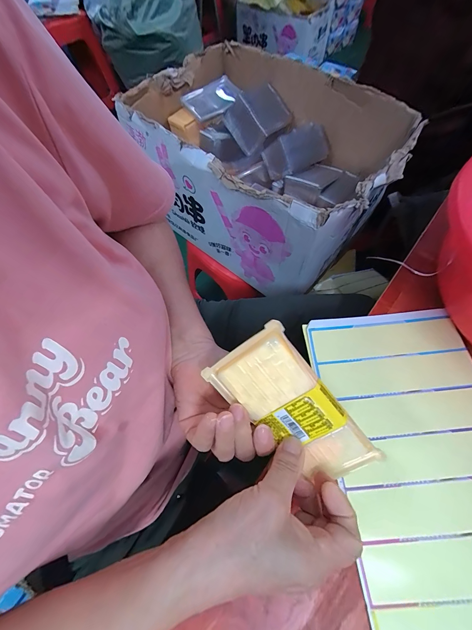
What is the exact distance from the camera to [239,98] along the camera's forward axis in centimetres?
61.9

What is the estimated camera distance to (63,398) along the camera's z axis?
0.18 meters

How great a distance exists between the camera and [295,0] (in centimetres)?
136.2

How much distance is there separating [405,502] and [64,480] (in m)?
0.28

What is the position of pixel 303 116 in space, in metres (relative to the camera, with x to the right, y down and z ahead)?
(0.182, -0.535, 0.737)

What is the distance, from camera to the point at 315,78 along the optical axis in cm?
61.3

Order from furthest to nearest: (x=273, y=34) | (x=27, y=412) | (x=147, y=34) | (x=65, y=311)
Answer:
(x=273, y=34) → (x=147, y=34) → (x=65, y=311) → (x=27, y=412)

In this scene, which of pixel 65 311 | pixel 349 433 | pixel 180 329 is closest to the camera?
pixel 65 311

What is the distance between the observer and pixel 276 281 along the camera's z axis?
598mm

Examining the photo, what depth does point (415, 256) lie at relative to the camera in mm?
380

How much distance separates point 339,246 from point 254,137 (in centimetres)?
33.2

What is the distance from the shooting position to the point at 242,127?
668 mm

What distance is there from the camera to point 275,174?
67.1 cm

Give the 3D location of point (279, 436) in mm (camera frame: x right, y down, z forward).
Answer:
(37, 104, 234)

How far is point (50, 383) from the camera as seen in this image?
16.9 cm

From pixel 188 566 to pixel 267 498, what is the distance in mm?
60

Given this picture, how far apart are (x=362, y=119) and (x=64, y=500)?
0.81 m

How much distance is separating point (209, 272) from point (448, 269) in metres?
0.56

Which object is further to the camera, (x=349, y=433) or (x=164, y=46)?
(x=164, y=46)

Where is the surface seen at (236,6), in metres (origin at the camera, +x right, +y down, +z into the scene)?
(0.001, -1.663, 1.475)

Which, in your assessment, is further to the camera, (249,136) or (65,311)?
(249,136)

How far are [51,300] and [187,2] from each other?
1.62 metres

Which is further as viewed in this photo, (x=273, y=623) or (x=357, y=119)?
(x=357, y=119)
